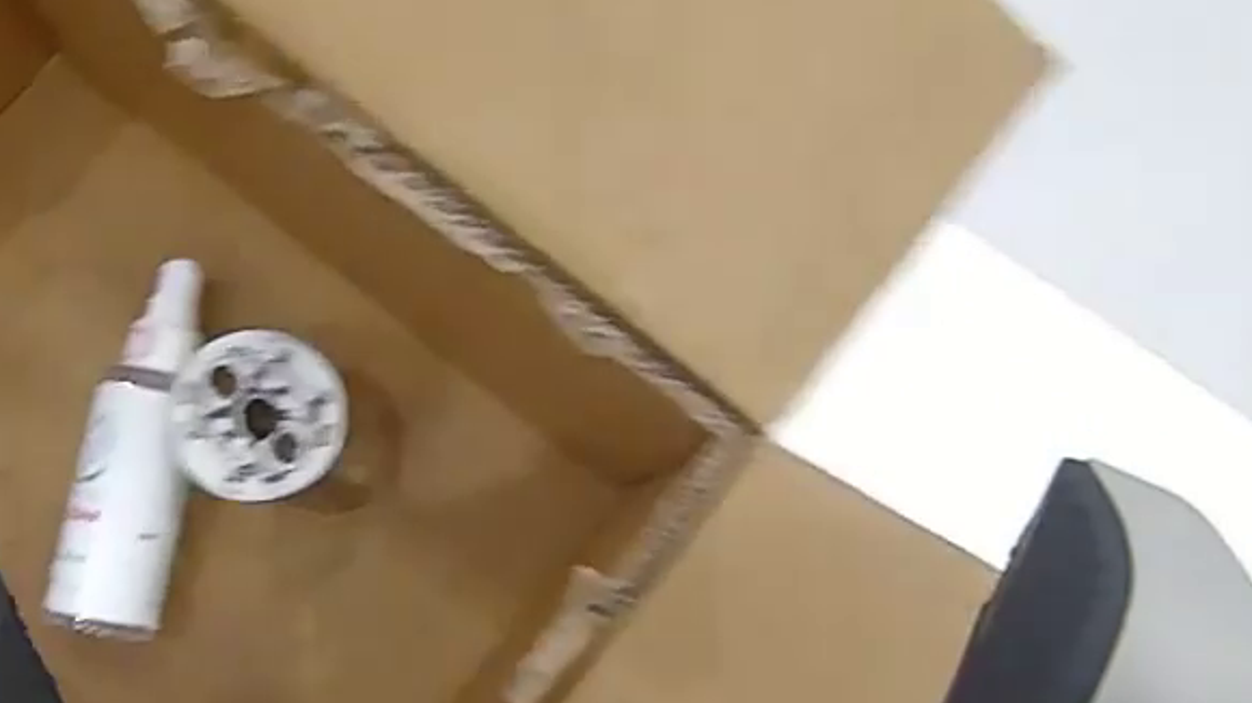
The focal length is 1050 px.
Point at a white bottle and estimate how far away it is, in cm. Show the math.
Position in the image: (111, 570)
Edges: (97, 633), (174, 261)
Apparent span = √((174 - 97)² + (633 - 261)²) = 380 px
True span ≈ 13.9 cm
Depth = focal length · true span / apparent span = 1050 · 13.9 / 380 = 38.4 cm
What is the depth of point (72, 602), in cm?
37.5
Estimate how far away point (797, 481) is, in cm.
25.8
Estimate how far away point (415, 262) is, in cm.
33.0
